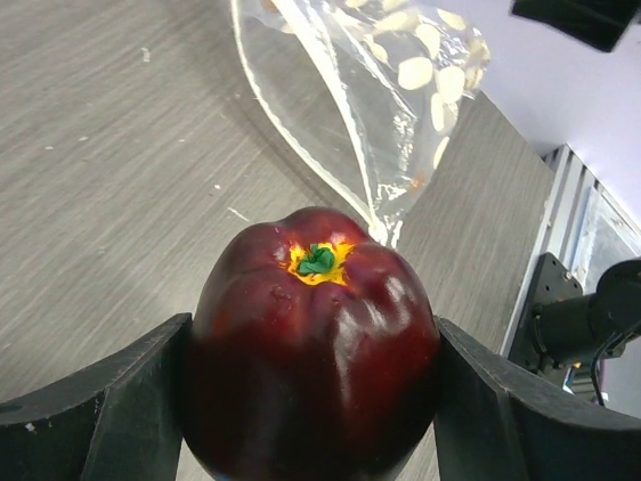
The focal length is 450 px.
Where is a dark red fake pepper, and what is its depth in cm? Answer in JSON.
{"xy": [314, 365], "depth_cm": 9.5}
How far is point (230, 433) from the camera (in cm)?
10.3
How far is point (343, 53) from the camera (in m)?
0.33
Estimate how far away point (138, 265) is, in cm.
28.1
